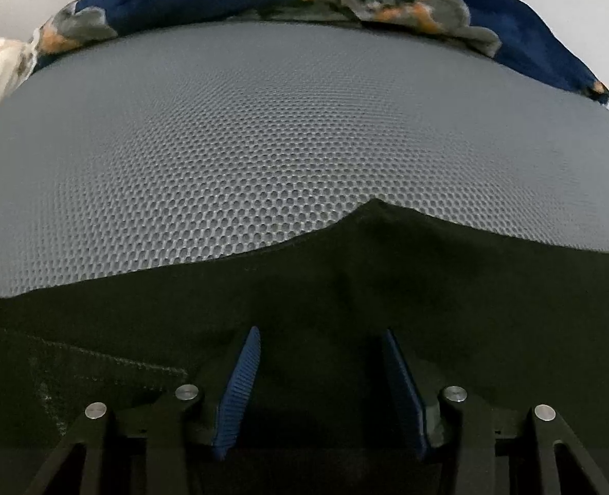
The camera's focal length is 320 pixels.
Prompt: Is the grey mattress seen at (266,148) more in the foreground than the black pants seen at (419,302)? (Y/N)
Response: N

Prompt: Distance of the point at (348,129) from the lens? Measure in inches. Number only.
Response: 8.5

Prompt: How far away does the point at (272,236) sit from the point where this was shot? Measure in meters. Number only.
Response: 0.164

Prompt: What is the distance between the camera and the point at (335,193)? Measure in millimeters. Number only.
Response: 183

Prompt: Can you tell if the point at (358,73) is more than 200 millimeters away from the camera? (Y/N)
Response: Y

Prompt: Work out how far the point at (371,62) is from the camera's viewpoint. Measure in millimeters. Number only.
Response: 283

